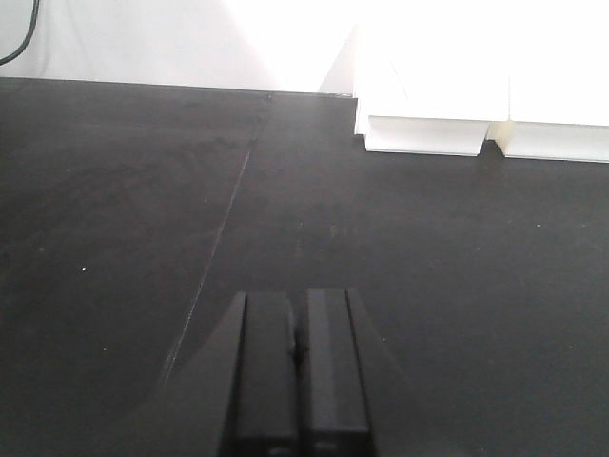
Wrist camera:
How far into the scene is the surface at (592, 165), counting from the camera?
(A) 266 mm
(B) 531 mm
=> (B)
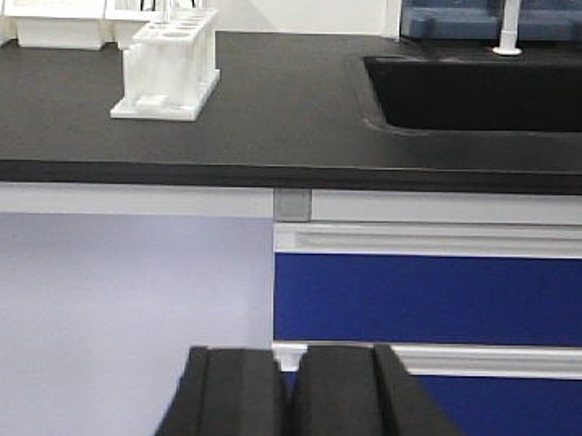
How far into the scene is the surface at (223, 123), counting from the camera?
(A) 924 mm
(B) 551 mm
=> (A)
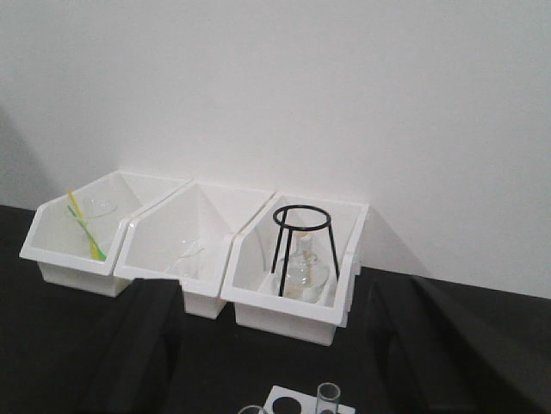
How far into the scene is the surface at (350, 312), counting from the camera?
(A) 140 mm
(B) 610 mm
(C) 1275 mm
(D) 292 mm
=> (B)
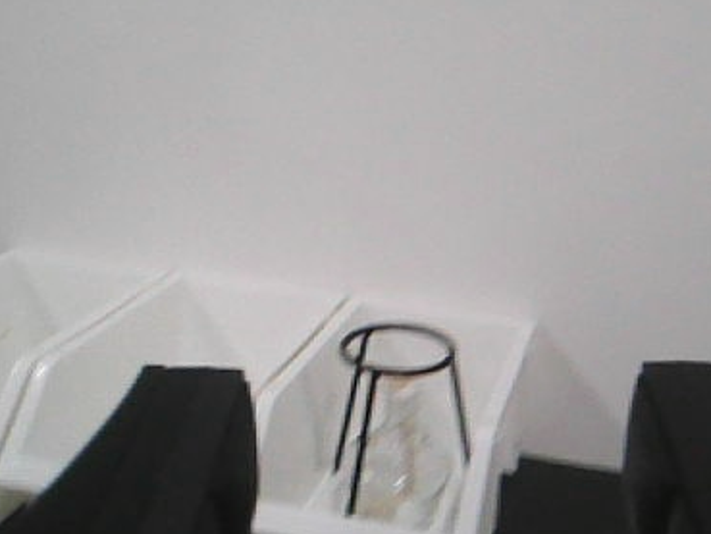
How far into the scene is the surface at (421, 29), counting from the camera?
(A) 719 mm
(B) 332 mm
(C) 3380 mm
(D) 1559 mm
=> (A)
